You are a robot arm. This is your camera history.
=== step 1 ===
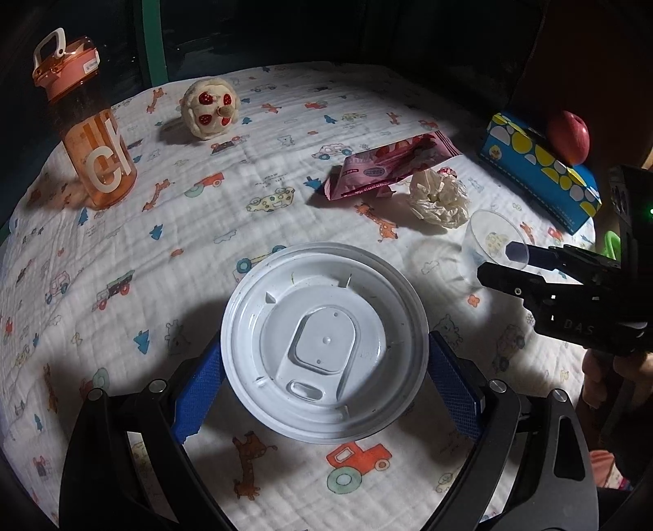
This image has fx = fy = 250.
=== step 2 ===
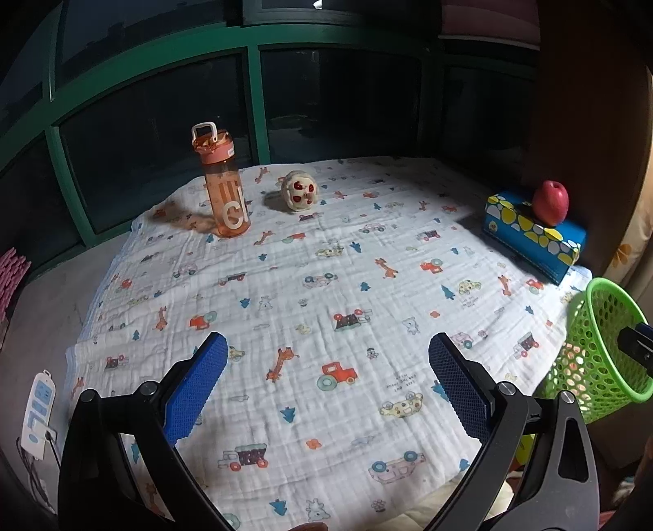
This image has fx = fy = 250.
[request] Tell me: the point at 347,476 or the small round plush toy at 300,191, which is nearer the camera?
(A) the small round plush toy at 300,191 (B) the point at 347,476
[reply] B
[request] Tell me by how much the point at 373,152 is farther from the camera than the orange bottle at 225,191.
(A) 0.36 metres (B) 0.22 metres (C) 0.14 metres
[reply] A
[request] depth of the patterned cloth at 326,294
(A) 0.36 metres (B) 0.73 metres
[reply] A
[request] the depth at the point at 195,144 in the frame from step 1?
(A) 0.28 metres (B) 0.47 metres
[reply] A
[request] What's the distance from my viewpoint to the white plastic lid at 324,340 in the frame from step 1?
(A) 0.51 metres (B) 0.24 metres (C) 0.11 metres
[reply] C
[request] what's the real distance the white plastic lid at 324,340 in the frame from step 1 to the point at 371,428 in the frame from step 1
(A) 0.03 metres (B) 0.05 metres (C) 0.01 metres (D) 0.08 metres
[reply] B
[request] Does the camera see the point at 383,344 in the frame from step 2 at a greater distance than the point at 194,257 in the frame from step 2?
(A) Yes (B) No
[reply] B
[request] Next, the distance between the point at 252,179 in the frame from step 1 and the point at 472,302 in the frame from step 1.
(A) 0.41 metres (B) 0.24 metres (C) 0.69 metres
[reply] B
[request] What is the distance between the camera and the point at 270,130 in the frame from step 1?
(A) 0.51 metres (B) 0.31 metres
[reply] B
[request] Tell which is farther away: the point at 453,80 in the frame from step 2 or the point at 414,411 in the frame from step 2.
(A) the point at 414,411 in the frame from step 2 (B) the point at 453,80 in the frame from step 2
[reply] B
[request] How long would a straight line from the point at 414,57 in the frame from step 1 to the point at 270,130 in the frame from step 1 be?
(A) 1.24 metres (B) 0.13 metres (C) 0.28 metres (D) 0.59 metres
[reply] D
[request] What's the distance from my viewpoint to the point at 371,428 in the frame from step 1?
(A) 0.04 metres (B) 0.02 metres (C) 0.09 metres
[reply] C
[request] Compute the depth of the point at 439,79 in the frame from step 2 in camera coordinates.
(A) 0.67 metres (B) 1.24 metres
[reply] A
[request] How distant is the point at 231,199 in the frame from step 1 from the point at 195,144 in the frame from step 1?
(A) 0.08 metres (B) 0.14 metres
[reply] B
